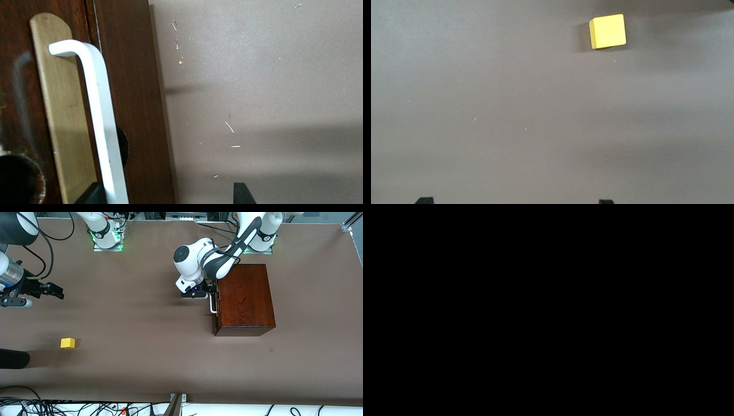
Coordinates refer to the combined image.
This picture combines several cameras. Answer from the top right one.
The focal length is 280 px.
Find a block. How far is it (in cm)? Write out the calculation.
Pixel: (607, 31)
Edge pixels: (605, 16), (609, 47)
Size in pixels = sqrt((609 - 605)^2 + (47 - 16)^2) = 31 px
Real size: about 5.0 cm
Depth = focal length * real size / size in pixels = 280 * 5.0 / 31 = 45.2 cm
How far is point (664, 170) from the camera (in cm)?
55.2
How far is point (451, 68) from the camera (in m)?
0.525
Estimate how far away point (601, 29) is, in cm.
45.9
